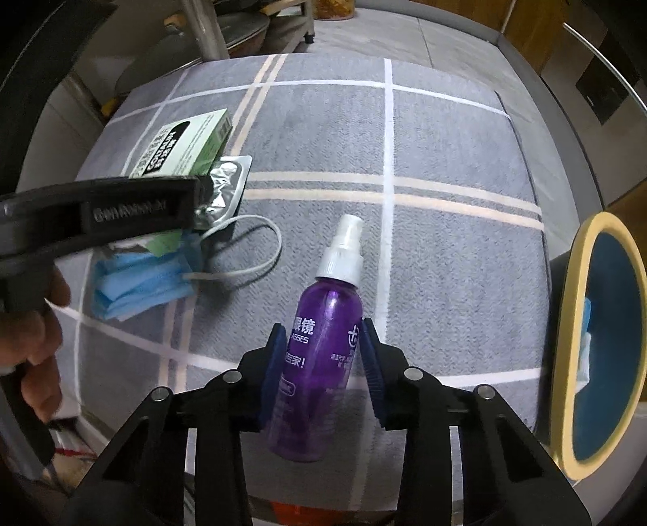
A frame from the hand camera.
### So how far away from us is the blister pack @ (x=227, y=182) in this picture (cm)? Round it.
The estimated depth of the blister pack @ (x=227, y=182) from the camera is 16cm.

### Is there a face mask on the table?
Yes, there is.

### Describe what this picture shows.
A black gripper reaches towards a purple spray bottle on a grey checked cloth, with a blue face mask, a blister pack and a green and white box nearby, a hand at the left and a bin at the right.

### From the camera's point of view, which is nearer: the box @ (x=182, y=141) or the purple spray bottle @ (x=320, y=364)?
Looking at the box @ (x=182, y=141) and the purple spray bottle @ (x=320, y=364), the camera sits closer to the purple spray bottle.

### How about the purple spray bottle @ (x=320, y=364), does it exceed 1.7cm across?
Yes.

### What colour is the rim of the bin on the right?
The rim of the bin is yellow.

